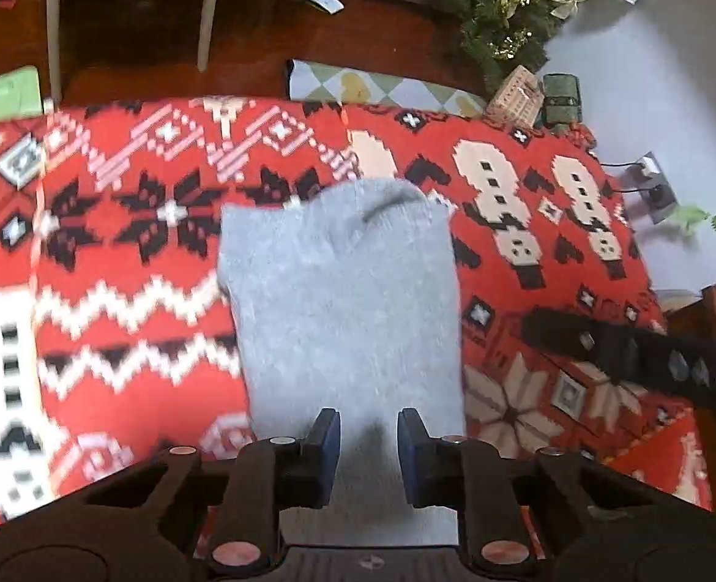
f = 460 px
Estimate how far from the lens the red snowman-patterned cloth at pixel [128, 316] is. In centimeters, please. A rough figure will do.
around 23 cm
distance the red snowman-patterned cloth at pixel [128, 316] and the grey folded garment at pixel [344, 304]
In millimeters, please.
around 119 mm
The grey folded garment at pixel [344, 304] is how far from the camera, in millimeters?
around 240 mm
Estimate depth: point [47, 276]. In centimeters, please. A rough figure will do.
around 21 cm
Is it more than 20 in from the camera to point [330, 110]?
no
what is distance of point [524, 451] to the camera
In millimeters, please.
around 285 mm
